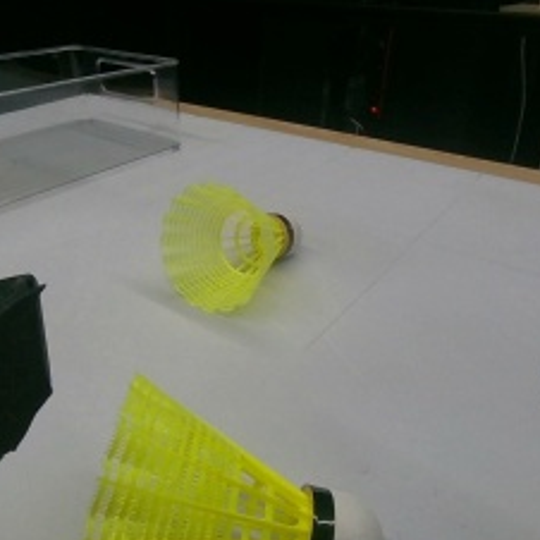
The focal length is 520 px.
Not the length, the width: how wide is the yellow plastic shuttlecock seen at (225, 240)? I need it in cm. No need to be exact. 6
